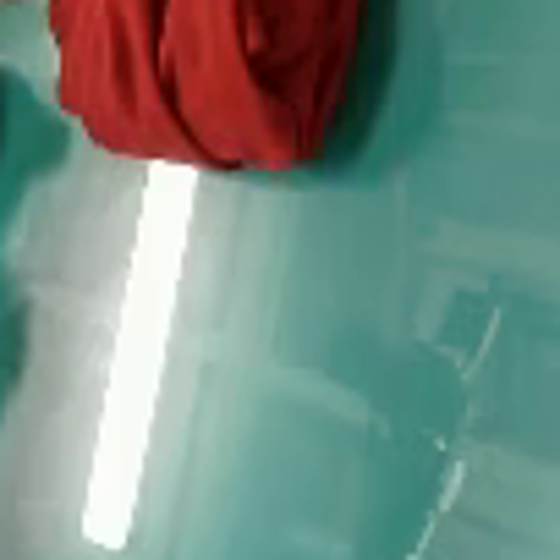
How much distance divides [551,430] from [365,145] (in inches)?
6.75

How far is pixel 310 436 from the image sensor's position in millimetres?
615

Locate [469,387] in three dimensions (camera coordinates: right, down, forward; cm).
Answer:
(8.4, 4.7, 55.5)

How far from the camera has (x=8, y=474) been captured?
78.0 cm

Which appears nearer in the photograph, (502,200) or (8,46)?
(502,200)

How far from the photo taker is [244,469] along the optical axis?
643 millimetres

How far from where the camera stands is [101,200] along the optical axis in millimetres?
745

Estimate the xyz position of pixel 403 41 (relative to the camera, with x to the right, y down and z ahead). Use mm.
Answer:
(58, -111, 605)

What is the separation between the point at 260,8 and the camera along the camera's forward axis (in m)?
0.577

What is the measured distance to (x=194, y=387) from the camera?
675 mm

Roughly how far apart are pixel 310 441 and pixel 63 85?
228 millimetres

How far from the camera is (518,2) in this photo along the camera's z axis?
1.853ft

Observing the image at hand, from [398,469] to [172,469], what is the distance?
154 millimetres

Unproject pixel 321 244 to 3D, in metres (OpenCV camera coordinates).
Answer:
(0.020, -0.017, 0.625)

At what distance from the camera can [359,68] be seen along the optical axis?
620 mm

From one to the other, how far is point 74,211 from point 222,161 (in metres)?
0.164

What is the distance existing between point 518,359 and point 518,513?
6.6cm

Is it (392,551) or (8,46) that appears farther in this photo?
(8,46)

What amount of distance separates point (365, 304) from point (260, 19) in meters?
0.137

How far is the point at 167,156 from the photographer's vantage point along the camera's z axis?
0.642 metres
